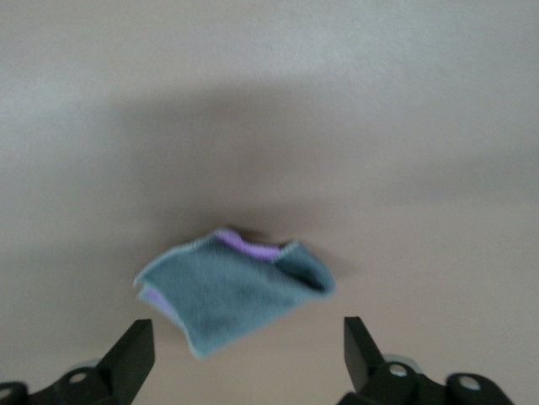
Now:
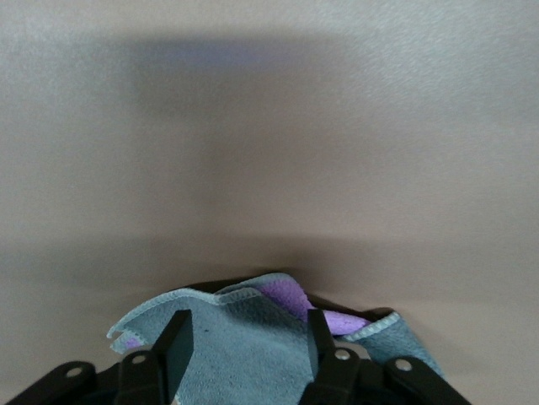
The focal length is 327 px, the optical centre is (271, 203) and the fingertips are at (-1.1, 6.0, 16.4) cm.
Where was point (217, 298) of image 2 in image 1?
[193, 246]
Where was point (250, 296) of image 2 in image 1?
[211, 242]
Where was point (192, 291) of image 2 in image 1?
[178, 248]
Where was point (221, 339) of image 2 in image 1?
[202, 274]
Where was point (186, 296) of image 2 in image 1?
[175, 252]
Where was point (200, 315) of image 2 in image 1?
[186, 263]
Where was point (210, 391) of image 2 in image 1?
[201, 314]
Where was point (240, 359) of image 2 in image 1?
[214, 288]
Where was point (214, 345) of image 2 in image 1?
[197, 282]
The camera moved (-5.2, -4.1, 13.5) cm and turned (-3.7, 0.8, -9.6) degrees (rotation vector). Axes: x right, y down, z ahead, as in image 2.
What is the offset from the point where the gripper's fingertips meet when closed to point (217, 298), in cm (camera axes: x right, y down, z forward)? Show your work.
Match in image 1: (193, 246)
Lens distortion: small
Without the rotation = (193, 246) rotated by (3.7, -0.8, 9.6) degrees = (184, 211)
Parallax in y = 211 - 298 = -87 px
Pixels from centre = 211 - 203 = 8 px
Depth = (focal length * move down - pixels from centre * move ahead) / parallax = (327 * (-4.1) - 8 * 13.5) / (-87) = (-1340.7 - 108) / (-87) = -1448.7 / (-87) = 16.7 cm
Right of the camera = (x - centre x) * depth / focal length = (217 - 271) * 16.7 / 327 = -2.8 cm
Down from the camera = (y - centre y) * depth / focal length = (298 - 203) * 16.7 / 327 = 4.9 cm
Offset = (right, down, depth) - fingertips = (-2.8, 4.9, 16.7) - (-1.1, 6.0, 16.4) = (-1.7, -1.1, 0.3) cm
Between the fingers? maybe
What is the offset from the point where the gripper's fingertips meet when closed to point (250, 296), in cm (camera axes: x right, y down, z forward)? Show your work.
Match in image 1: (211, 242)
Lens distortion: small
Without the rotation = (211, 242) rotated by (3.7, -0.8, 9.6) degrees = (203, 210)
Parallax in y = 210 - 296 = -86 px
Pixels from centre = 210 - 203 = 7 px
Depth = (focal length * move down - pixels from centre * move ahead) / parallax = (327 * (-4.1) - 7 * 13.5) / (-86) = (-1340.7 - 94.5) / (-86) = -1435.2 / (-86) = 16.7 cm
Right of the camera = (x - centre x) * depth / focal length = (250 - 271) * 16.7 / 327 = -1.1 cm
Down from the camera = (y - centre y) * depth / focal length = (296 - 203) * 16.7 / 327 = 4.7 cm
Offset = (right, down, depth) - fingertips = (-1.1, 4.7, 16.7) - (-1.1, 6.0, 16.4) = (0.0, -1.3, 0.3) cm
Between the fingers? maybe
